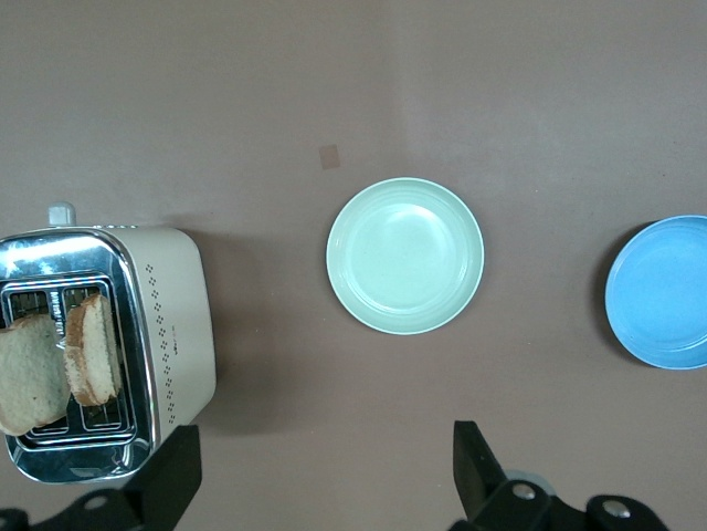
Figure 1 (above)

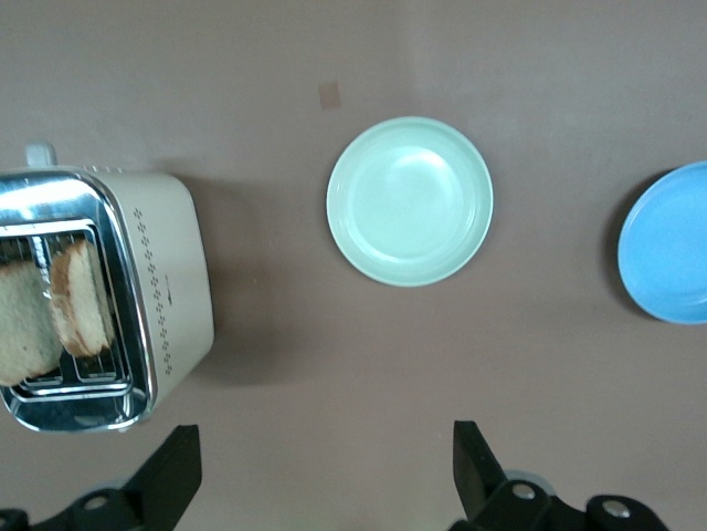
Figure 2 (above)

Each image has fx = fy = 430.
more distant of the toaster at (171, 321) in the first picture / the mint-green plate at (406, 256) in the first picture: the mint-green plate
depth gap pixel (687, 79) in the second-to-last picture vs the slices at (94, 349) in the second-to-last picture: 16.1 cm
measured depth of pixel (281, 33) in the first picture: 54.4 cm
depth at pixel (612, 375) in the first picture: 57.4 cm
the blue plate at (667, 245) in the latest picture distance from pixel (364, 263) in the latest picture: 38.0 cm
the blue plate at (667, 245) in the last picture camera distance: 53.0 cm
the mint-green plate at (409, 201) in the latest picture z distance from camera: 53.0 cm
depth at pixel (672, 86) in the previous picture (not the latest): 53.8 cm
